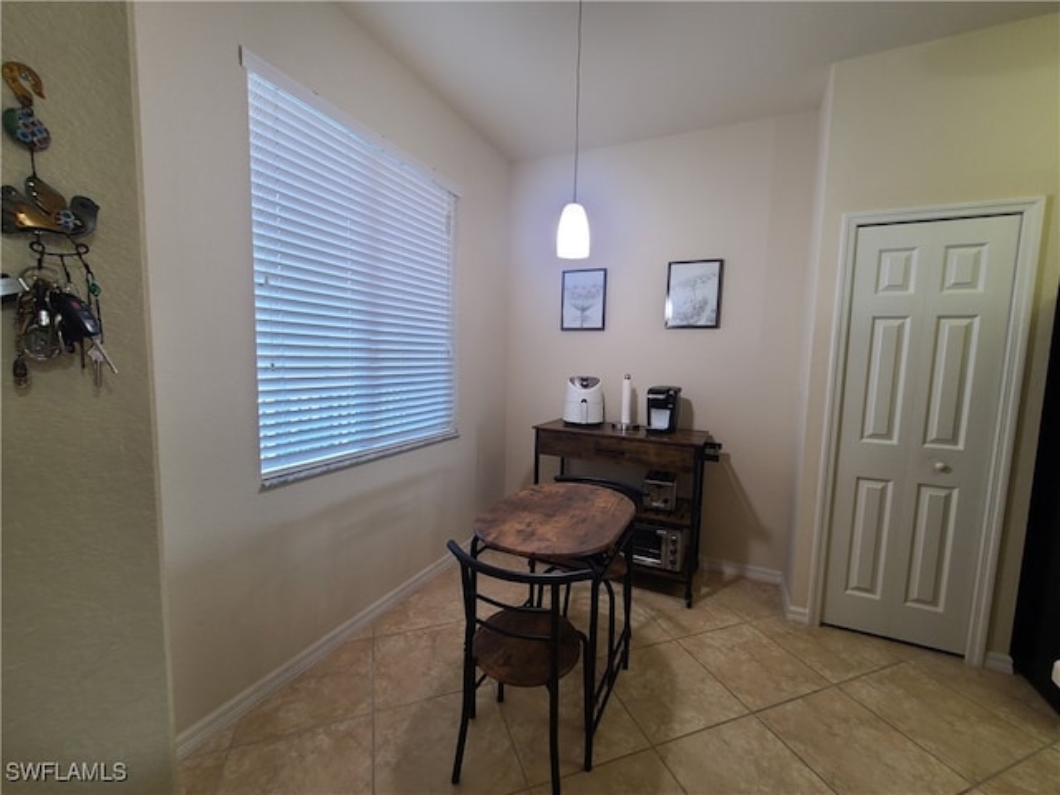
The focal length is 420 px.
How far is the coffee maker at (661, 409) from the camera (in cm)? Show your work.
Edges: (663, 386), (663, 433)
Actual span ≈ 30.1 cm
Span in the image = 433 - 386 = 47 px
Depth = focal length × actual span / span in the image = 420 × 30.1 / 47 = 269.0 cm
